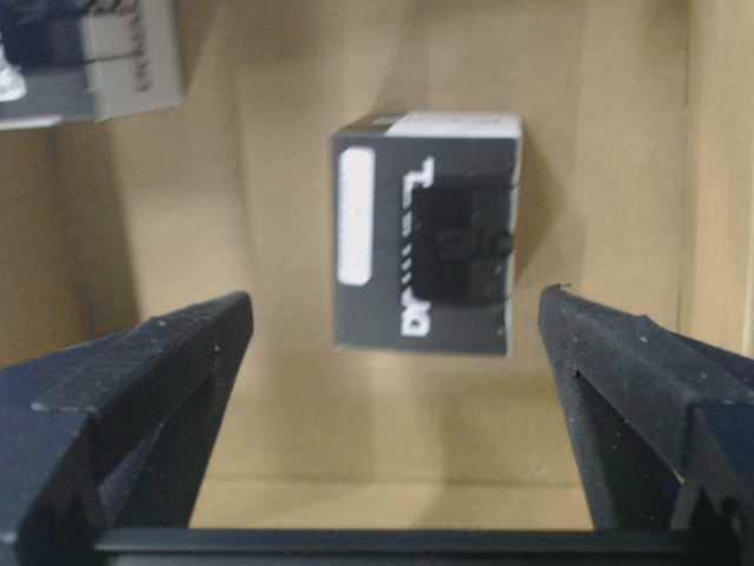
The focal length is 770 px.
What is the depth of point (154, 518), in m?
0.12
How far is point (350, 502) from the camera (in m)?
0.27
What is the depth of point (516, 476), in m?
0.27
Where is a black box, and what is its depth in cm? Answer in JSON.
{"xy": [428, 179], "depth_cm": 18.9}
